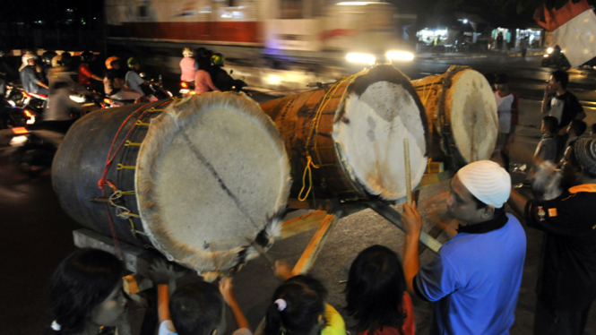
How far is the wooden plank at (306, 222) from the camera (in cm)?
296.1
